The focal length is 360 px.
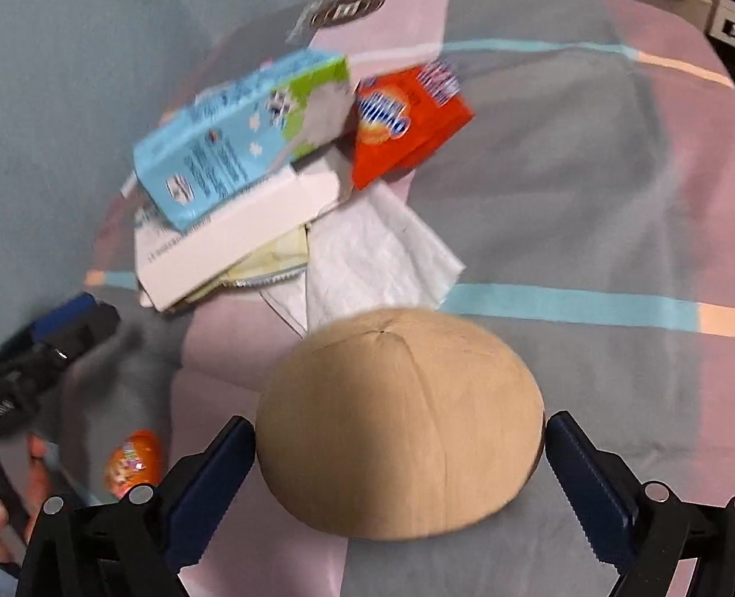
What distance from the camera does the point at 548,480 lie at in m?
0.124

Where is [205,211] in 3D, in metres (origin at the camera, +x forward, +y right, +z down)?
(0.176, -0.087, -0.047)

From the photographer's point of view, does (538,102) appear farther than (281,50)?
No

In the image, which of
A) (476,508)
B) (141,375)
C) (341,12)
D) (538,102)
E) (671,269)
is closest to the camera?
(476,508)

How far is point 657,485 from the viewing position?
0.055 m

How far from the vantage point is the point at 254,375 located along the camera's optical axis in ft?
0.612

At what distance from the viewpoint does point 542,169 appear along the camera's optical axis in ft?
0.547

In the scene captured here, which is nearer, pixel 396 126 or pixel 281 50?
pixel 396 126

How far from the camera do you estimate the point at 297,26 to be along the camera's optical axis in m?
0.310

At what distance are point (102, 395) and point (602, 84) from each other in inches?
17.34

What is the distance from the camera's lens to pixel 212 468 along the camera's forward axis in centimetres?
8.1

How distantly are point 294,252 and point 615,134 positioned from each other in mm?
196

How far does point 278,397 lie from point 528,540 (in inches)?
4.76

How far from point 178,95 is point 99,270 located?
0.229 meters

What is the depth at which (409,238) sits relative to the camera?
17.8cm

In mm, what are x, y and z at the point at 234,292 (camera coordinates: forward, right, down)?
(209, -80, -4)

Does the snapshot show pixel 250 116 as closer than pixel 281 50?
Yes

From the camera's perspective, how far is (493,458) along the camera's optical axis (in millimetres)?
89

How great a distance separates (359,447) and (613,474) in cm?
6.7

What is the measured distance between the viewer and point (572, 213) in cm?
15.4

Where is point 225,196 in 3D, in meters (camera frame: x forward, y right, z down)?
(0.177, -0.076, -0.055)

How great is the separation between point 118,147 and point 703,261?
551mm

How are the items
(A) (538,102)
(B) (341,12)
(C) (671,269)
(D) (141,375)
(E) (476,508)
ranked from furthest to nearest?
(B) (341,12), (D) (141,375), (A) (538,102), (C) (671,269), (E) (476,508)
